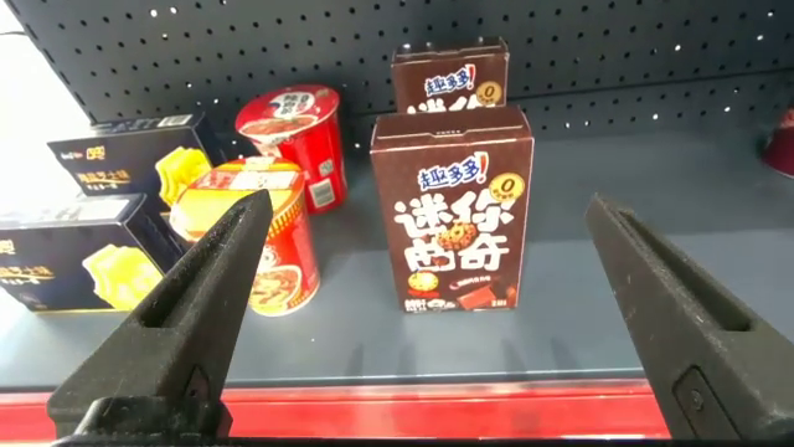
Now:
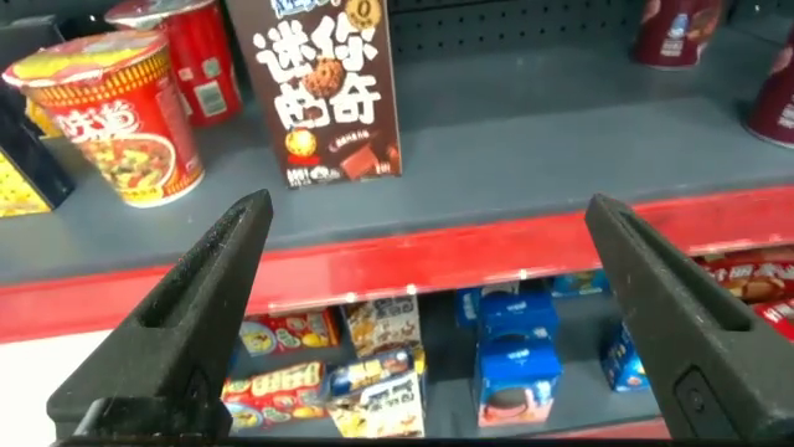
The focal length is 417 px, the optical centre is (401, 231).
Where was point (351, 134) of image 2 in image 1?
[473, 278]
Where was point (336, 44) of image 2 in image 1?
[475, 211]
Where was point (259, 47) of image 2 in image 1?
[399, 211]
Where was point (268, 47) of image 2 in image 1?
[408, 212]
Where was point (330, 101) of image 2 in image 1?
[459, 253]
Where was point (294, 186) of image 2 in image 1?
[409, 311]
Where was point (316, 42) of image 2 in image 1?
[455, 210]
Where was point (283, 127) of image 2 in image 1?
[409, 269]
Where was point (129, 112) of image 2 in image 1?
[271, 253]
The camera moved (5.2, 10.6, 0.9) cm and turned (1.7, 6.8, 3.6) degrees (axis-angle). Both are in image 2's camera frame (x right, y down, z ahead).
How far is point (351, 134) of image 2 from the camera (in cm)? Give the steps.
Match in image 1: (473, 278)
Lens distortion: small
Corrected for the turn = (473, 278) rotated by (-1.7, -6.8, -3.6) degrees = (426, 287)
Parallax in y = 287 - 134 = 153 px
Pixels from centre = 287 - 231 = 56 px
Depth = (focal length * move down - pixels from centre * move ahead) / parallax = (417 * 10.6 - 56 * 0.9) / 153 = (4420.2 - 50.4) / 153 = 4369.8 / 153 = 28.6 cm
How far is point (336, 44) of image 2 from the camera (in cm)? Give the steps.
Match in image 1: (475, 211)
Lens distortion: small
Corrected for the turn = (475, 211) rotated by (-1.7, -6.8, -3.6) degrees = (424, 221)
Parallax in y = 221 - 44 = 177 px
Pixels from centre = 221 - 231 = -10 px
Depth = (focal length * move down - pixels from centre * move ahead) / parallax = (417 * 10.6 - (-10) * 0.9) / 177 = (4420.2 - (-9)) / 177 = 4429.2 / 177 = 25.0 cm
